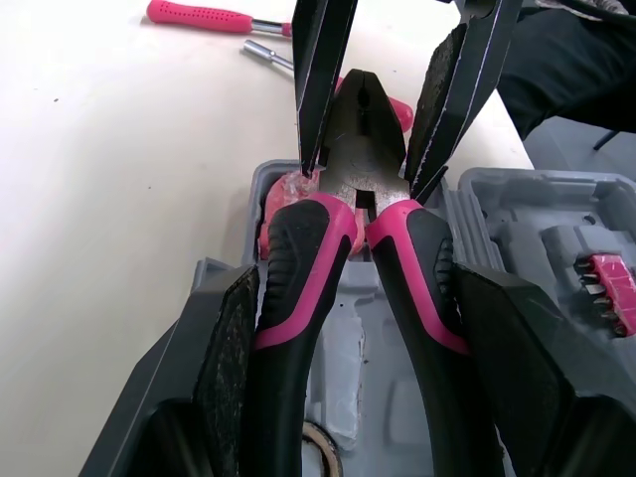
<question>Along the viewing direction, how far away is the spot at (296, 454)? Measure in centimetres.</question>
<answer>About 7.3 cm.</answer>
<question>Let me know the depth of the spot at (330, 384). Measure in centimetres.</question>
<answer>Approximately 17.0 cm.</answer>
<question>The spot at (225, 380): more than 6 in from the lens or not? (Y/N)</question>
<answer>N</answer>
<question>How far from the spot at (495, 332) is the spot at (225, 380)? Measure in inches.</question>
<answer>About 2.0 in, straight-line.</answer>
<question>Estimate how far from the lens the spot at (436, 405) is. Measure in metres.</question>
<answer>Its depth is about 0.077 m.</answer>
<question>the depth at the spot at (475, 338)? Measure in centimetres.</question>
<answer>That's 7.9 cm.</answer>
